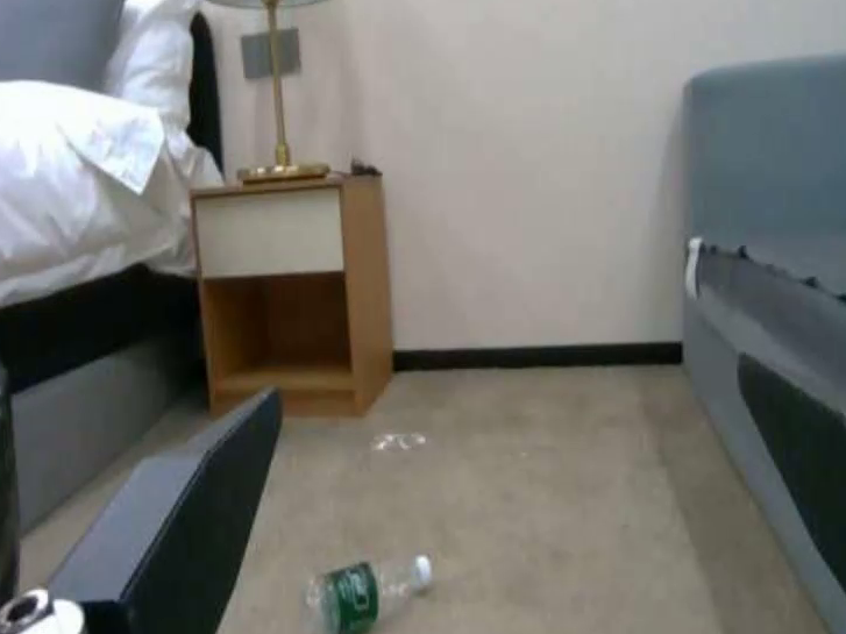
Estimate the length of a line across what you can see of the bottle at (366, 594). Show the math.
True size ~ 16.3 cm
Edges: (317, 616), (432, 566)
Apparent size = sqrt((432 - 317)**2 + (616 - 566)**2) = 125 px
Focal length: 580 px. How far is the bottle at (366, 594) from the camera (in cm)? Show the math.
Depth = focal length * true size / apparent size = 580 * 16.3 / 125 = 75.6 cm
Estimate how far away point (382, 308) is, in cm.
157.7
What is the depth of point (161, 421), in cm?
139.8
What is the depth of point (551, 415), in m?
1.335
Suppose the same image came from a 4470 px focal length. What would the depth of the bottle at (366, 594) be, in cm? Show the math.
Depth = focal length * true size / apparent size = 4470 * 16.3 / 125 = 582.9 cm
